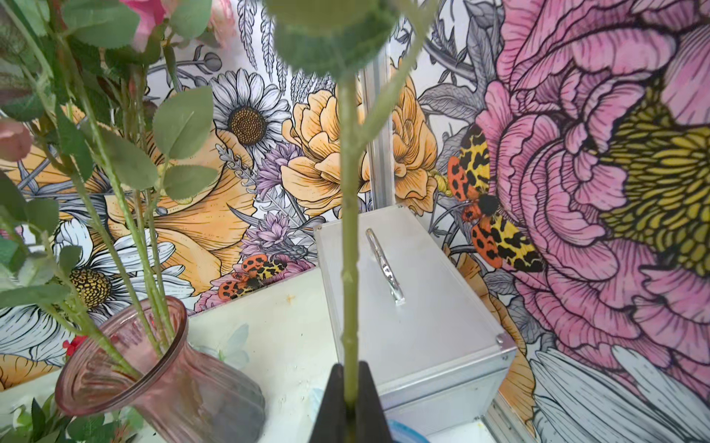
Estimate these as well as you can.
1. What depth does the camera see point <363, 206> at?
55.0 centimetres.
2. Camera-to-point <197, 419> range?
25.6 centimetres.
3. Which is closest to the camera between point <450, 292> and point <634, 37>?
Point <634, 37>.
